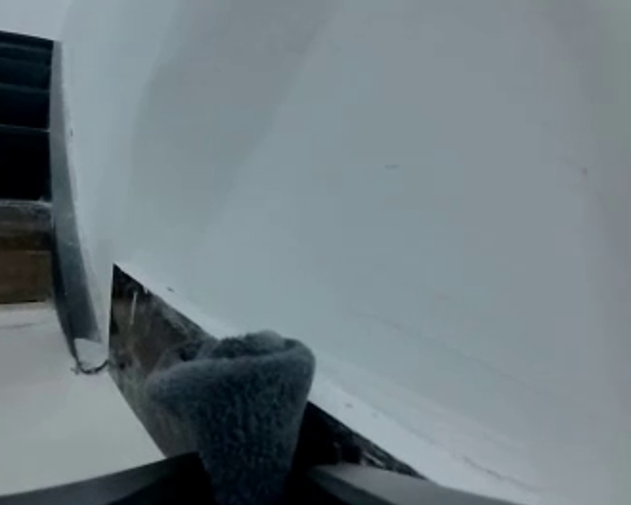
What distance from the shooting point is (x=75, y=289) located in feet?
0.888

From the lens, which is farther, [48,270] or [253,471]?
[48,270]

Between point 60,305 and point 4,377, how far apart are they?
124 millimetres

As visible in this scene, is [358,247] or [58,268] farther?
[58,268]

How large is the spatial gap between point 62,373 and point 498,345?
0.354 meters

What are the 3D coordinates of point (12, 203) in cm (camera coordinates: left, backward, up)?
(41.4, -27.3, 9.3)

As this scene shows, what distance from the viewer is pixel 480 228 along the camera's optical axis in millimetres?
95

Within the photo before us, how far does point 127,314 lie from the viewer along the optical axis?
0.201m

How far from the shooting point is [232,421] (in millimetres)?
68

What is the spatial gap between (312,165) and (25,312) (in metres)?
0.446

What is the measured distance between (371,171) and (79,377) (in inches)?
12.48

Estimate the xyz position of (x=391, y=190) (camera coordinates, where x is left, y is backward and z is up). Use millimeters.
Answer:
(-29, -112, 24)

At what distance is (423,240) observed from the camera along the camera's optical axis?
0.105 meters

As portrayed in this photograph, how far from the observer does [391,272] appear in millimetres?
110

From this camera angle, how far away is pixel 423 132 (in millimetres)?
107

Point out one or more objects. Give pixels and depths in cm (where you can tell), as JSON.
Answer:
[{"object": "dark grey cloth", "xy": [236, 419], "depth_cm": 6.8}, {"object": "baseboard", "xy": [153, 341]}]

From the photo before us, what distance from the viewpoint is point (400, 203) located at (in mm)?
110

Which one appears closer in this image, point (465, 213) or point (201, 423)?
point (201, 423)
